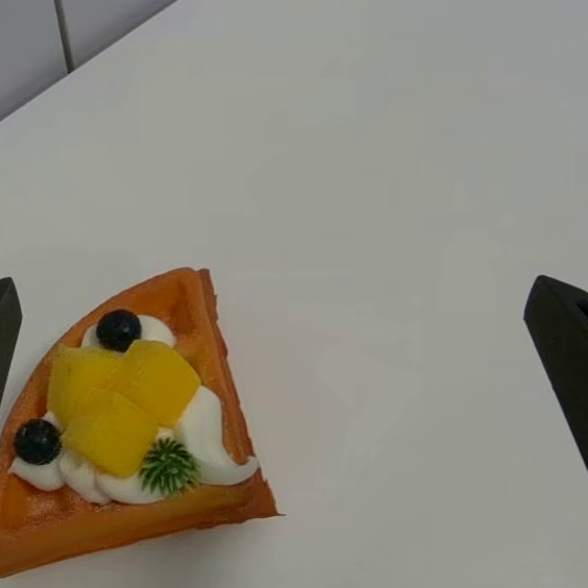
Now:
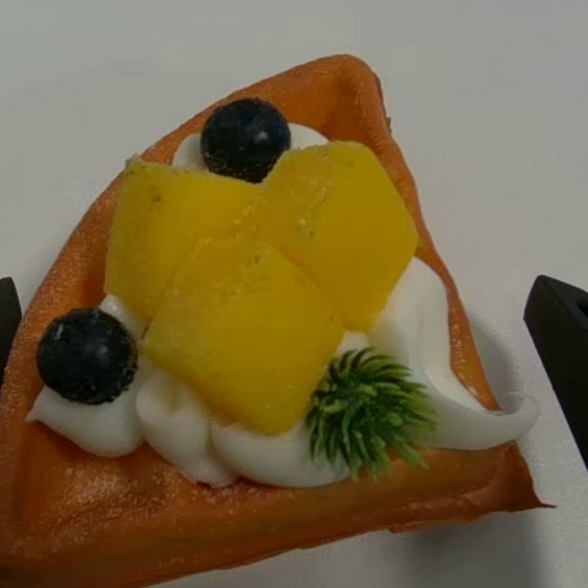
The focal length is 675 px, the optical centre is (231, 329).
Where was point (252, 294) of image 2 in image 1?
[110, 415]
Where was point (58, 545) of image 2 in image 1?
[22, 534]
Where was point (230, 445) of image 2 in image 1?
[105, 484]
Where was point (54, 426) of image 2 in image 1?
[21, 476]
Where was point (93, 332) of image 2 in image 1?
[39, 431]
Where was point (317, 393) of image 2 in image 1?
[145, 458]
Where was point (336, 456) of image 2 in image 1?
[155, 488]
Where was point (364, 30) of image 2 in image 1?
[225, 217]
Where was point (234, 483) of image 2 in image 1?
[109, 502]
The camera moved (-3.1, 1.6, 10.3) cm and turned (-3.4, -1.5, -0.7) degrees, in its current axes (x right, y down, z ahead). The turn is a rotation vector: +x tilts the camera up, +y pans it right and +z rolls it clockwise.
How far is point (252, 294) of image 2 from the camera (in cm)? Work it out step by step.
Same point in image 1: (110, 415)
Lens distortion: small
With the camera's turn undone = (110, 415) rotated by (3.4, 1.5, 0.7) degrees = (128, 373)
Disparity in x = 128 - 252 = -124 px
Pixels from centre = 128 - 231 = -103 px
Depth = (focal length * move right - pixels from centre * move ahead) / disparity = (675 * (-3.1) - (-103) * 10.3) / (-124) = (-2092.5 - (-1060.9)) / (-124) = -1031.6 / (-124) = 8.3 cm
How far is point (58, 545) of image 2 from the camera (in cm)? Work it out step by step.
Same point in image 1: (22, 534)
Lens distortion: small
With the camera's turn undone = (22, 534) rotated by (3.4, 1.5, 0.7) degrees = (42, 487)
Disparity in y = 487 - 545 = -58 px
Pixels from centre = 487 - 329 = 158 px
Depth = (focal length * move down - pixels from centre * move ahead) / disparity = (675 * 1.6 - 158 * 10.3) / (-58) = (1080 - 1627.4) / (-58) = -547.4 / (-58) = 9.4 cm
